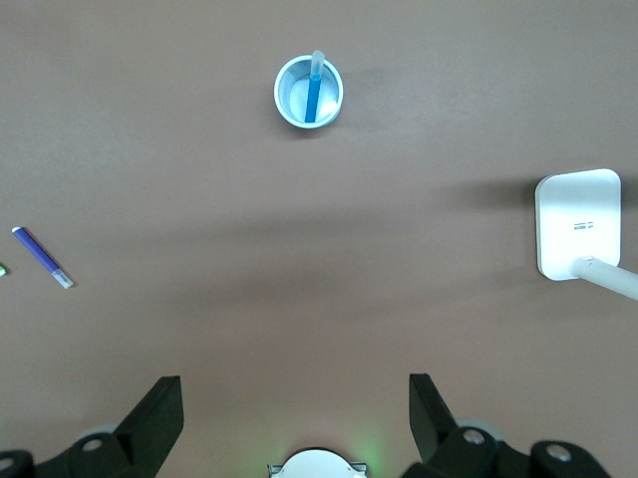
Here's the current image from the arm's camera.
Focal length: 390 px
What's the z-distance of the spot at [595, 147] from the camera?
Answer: 58.2 cm
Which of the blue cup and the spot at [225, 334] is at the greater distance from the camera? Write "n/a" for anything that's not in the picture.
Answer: the spot at [225, 334]
